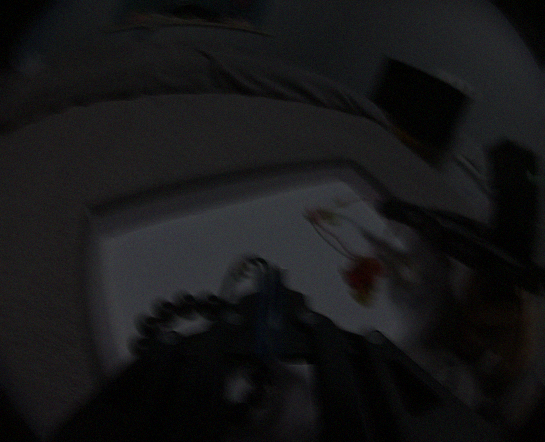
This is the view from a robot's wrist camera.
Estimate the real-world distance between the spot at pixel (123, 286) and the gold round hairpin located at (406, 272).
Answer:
About 10.0 in.
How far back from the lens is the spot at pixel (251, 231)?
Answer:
About 7.0 in.
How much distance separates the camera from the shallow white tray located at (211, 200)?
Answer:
About 7.0 in.
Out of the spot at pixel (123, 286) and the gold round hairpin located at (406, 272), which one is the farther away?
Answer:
The gold round hairpin located at (406, 272).
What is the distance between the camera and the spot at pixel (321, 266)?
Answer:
About 6.7 in.
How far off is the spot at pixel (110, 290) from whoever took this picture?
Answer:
About 4.3 in.
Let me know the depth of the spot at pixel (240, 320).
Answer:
About 2.9 in.
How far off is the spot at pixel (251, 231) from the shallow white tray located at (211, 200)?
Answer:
About 1.8 in.
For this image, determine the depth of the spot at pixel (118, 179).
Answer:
About 7.1 in.
